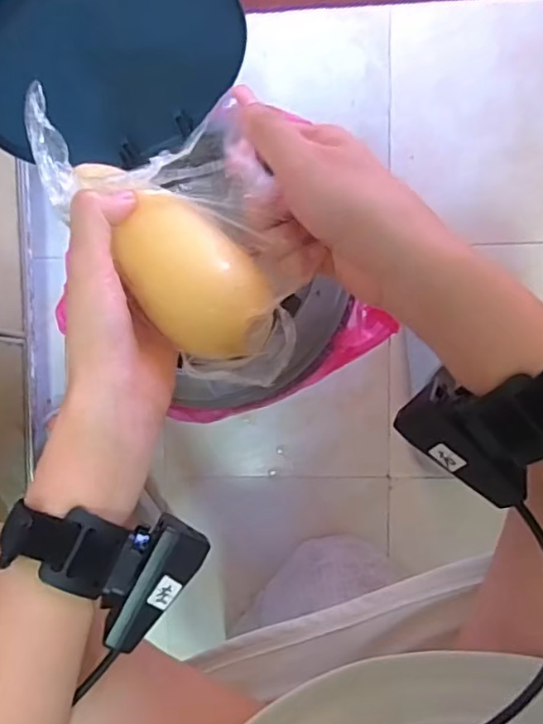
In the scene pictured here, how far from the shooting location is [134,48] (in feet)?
1.313

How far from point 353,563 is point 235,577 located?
0.201 meters

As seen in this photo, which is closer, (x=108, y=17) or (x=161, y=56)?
(x=108, y=17)

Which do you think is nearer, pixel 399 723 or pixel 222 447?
pixel 399 723

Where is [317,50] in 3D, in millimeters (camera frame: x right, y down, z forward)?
(55, -398, 810)

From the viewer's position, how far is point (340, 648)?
466 millimetres

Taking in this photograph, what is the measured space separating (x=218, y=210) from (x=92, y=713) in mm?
278

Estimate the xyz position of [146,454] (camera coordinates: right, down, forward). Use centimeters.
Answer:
(-6.2, 4.6, 27.9)

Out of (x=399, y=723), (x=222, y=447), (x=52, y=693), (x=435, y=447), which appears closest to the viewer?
(x=52, y=693)

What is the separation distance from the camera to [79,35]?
373 millimetres

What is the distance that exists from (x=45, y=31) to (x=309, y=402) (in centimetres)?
51.9

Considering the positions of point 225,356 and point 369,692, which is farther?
point 369,692

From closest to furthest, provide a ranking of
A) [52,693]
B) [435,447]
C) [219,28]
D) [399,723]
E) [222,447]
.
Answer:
[52,693] → [435,447] → [399,723] → [219,28] → [222,447]

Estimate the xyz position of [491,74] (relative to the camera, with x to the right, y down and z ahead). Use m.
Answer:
(0.274, -0.359, 0.813)

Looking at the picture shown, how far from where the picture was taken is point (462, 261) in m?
0.254

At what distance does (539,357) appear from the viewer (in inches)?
9.86

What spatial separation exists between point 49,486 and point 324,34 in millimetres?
750

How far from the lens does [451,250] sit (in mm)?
255

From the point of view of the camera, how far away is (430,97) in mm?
806

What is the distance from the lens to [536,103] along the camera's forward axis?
804 millimetres

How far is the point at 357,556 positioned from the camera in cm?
65.0

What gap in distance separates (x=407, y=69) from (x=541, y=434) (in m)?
0.683

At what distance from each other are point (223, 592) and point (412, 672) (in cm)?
43.3
